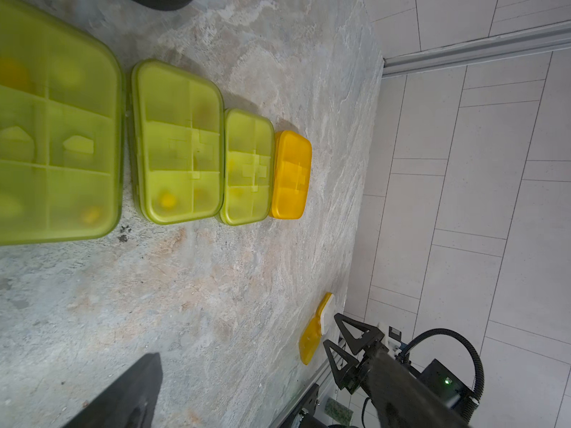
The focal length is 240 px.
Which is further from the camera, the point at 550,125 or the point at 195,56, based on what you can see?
the point at 550,125

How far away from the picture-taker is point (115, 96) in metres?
0.119

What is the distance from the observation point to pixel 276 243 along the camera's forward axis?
12.31 inches

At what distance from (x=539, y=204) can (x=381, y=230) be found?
0.954 feet

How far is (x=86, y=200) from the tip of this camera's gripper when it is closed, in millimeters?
114

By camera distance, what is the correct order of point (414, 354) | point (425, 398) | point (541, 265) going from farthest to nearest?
point (414, 354) → point (541, 265) → point (425, 398)

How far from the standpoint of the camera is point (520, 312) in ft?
1.720

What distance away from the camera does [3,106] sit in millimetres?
88

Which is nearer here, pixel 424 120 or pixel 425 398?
pixel 425 398

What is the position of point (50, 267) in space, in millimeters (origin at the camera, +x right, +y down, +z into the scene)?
(-129, 27, 119)

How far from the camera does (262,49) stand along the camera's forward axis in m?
0.241

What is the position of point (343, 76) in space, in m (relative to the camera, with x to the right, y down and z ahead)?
(0.094, -0.213, 0.416)

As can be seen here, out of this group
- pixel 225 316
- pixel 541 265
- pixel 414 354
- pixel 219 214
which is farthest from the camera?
pixel 414 354

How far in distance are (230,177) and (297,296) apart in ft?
0.845

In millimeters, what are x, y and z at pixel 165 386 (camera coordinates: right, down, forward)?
(-104, 140, 192)

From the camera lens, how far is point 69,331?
0.129 meters

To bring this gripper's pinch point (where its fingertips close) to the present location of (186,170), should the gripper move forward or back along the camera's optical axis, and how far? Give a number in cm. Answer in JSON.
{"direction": "forward", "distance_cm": 6.8}

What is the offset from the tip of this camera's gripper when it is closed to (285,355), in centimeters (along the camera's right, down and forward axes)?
(0.7, 16.3, 29.3)

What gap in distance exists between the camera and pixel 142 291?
0.165 meters

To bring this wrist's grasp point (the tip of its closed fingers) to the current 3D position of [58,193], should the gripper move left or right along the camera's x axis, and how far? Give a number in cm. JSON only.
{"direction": "left", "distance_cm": 9.9}

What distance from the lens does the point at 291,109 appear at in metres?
0.299

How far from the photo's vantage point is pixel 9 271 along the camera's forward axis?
10.6cm

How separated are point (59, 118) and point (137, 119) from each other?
3.8 cm

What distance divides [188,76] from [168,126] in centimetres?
3.6

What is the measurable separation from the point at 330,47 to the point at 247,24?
0.184 meters

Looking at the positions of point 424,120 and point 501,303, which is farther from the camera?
point 424,120

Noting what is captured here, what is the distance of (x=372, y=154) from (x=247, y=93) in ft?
1.697
